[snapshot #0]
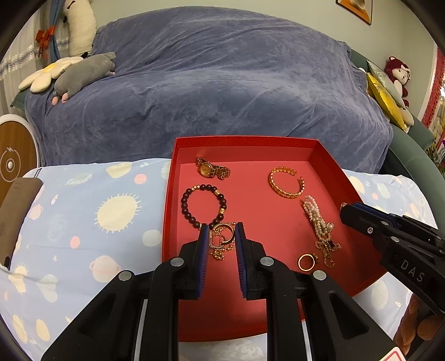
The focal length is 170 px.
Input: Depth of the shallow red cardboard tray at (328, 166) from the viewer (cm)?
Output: 24.1 cm
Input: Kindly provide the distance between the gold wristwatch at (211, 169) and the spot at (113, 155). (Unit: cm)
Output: 66.3 cm
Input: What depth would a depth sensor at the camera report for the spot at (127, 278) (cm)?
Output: 6.2 cm
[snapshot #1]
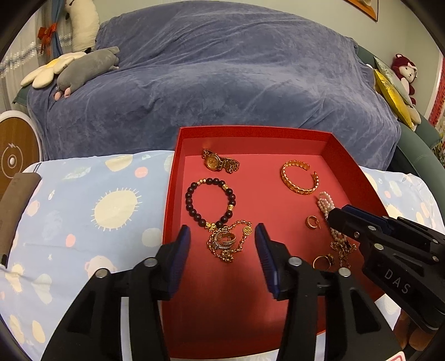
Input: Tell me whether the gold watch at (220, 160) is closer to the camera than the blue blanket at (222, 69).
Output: yes
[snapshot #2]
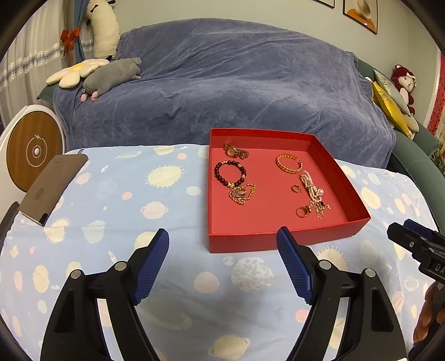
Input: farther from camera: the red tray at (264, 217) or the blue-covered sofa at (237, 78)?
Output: the blue-covered sofa
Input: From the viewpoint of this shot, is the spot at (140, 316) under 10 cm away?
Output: no
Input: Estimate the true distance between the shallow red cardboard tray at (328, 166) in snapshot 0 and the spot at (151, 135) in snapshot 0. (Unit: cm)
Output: 63.3 cm
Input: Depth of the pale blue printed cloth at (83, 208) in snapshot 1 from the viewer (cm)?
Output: 17.1 cm
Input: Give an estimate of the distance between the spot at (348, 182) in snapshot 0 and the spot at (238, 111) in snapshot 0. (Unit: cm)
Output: 50.8 cm
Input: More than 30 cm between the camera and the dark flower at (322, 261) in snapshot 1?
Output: no
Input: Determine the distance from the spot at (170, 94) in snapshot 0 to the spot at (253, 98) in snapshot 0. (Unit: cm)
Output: 31.2 cm
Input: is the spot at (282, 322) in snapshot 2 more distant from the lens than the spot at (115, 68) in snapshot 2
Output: no
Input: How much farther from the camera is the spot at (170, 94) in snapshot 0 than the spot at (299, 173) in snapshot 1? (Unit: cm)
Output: 32.7 cm
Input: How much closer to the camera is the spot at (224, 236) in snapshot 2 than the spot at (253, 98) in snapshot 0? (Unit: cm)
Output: 41.3 cm
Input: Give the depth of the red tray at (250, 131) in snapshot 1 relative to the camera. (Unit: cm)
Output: 22.6 cm
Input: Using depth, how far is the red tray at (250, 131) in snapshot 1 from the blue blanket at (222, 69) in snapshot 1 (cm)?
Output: 56.2 cm
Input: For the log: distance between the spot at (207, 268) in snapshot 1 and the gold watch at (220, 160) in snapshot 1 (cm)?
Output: 13.1 cm
